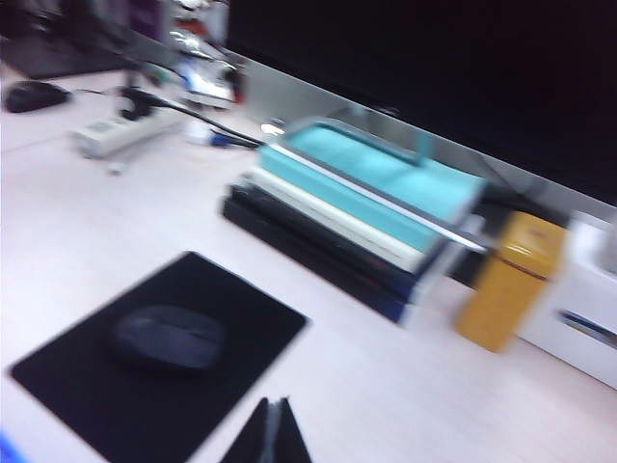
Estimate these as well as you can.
> Am I right that pixel (206,73) is closer to the camera than the mouse at (166,338), or not? Yes or no?
No
> Give me the depth of pixel (335,428).
Depth: 0.388 metres.
> At what distance from the camera does pixel (7,282) appear?
I'd estimate 0.453 metres.
